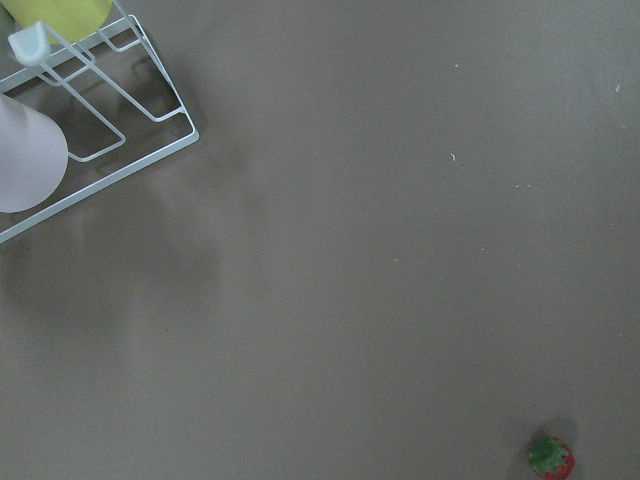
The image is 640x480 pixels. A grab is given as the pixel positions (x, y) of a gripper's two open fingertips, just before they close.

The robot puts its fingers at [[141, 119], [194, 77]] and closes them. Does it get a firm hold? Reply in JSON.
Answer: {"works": false, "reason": "finger_hits_object"}

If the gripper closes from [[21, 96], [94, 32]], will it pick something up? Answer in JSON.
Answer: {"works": true}

